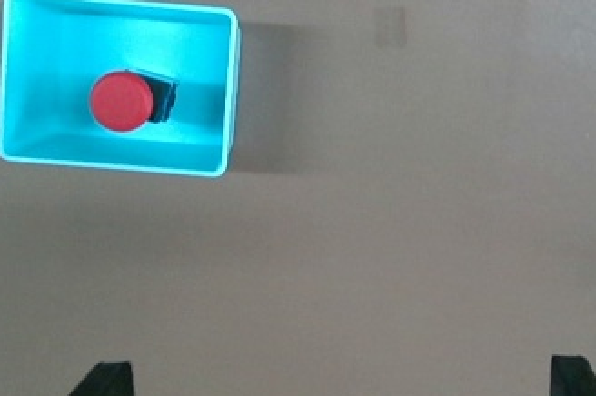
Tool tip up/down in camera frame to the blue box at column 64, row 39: up
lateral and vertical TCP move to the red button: 15.9 cm left, then 4.8 cm up
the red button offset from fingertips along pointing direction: 27.9 cm
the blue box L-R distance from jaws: 22.6 cm left
